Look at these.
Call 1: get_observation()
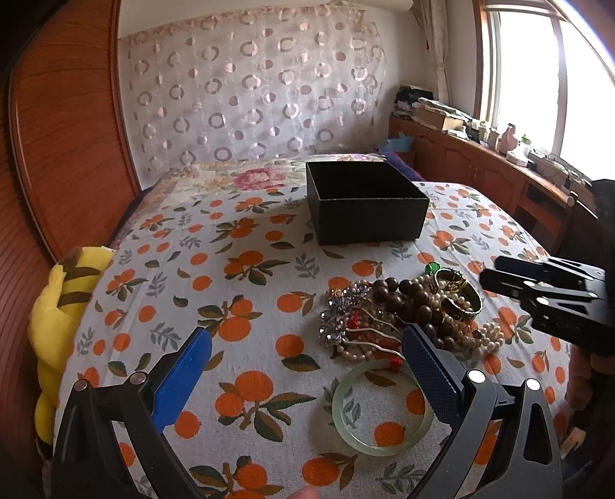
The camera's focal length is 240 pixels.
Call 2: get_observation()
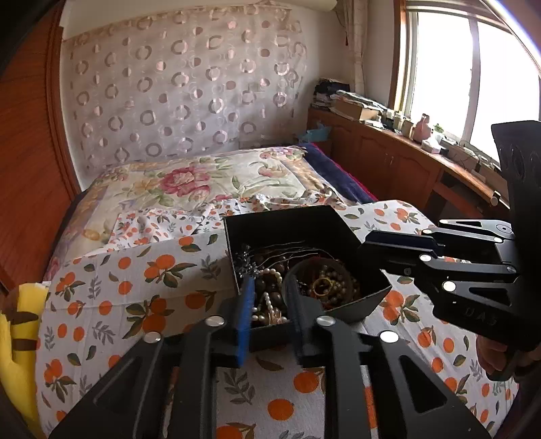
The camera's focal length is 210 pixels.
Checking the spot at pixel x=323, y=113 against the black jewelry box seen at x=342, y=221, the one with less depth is the black jewelry box seen at x=342, y=221.
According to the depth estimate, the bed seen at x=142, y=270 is 221 mm from the camera.
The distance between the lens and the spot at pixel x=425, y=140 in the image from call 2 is 993 mm.
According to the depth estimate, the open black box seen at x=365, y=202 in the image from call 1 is 228 mm from the camera.
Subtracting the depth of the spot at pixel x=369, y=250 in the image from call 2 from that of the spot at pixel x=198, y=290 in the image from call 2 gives 82 mm.
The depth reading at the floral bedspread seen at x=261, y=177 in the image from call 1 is 1124 mm.
